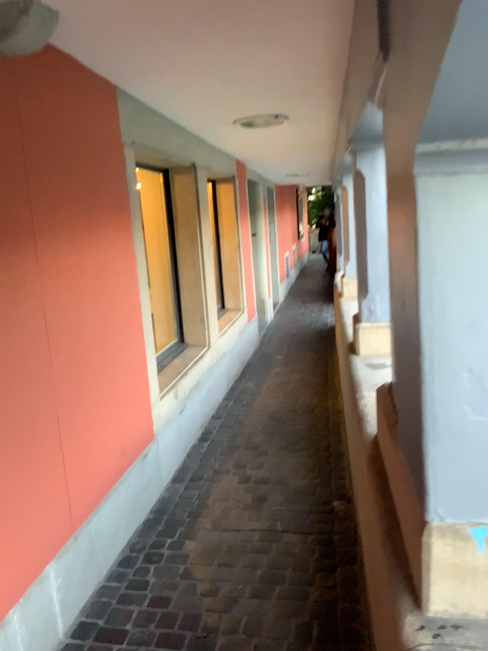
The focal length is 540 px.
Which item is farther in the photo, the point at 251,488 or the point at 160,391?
the point at 160,391

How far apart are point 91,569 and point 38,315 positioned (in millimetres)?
1096

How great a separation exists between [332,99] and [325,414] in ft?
7.31

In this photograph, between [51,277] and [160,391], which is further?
[160,391]

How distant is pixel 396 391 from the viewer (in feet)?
3.83

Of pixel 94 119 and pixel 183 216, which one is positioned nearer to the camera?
pixel 94 119

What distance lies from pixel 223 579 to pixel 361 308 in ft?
5.08

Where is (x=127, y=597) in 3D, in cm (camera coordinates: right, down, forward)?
(-47, 112, 217)

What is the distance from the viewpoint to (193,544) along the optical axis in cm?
249

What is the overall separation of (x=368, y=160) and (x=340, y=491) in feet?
5.71

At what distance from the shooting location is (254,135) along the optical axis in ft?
12.7

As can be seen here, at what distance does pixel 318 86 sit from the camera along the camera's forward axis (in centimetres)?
265

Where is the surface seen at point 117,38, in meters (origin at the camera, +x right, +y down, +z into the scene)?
(-0.44, -0.97, 1.87)

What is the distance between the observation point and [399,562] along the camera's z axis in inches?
49.1

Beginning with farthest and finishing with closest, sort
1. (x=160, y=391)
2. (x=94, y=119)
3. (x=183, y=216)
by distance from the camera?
(x=183, y=216), (x=160, y=391), (x=94, y=119)

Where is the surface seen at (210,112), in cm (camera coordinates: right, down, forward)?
(-19, -120, 315)

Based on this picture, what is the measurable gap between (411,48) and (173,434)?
113 inches

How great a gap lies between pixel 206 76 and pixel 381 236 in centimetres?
112

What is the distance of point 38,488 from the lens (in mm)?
1850

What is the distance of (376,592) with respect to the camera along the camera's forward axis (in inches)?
51.0

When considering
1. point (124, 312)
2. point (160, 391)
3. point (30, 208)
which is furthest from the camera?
point (160, 391)

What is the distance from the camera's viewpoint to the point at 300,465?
326cm

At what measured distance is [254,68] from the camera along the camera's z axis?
92.0 inches
